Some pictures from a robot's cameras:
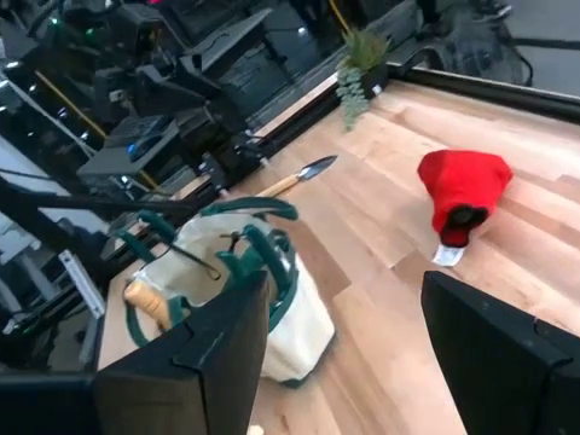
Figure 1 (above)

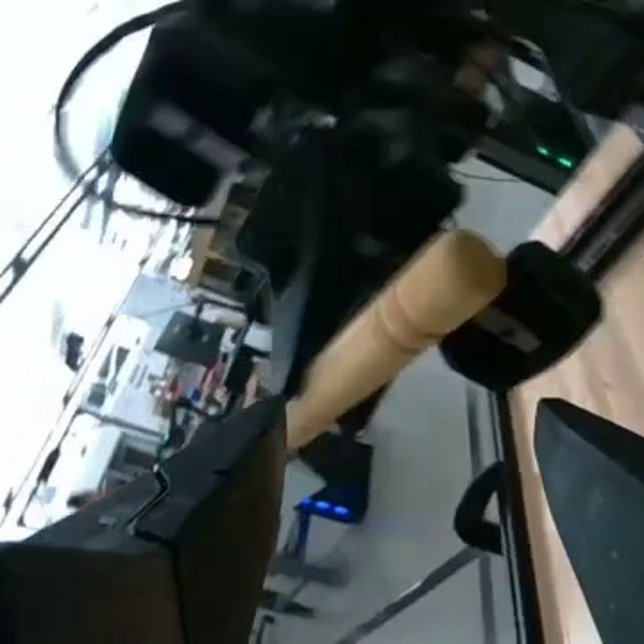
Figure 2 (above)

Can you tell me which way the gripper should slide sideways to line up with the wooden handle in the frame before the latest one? Left
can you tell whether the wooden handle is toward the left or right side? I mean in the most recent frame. Right
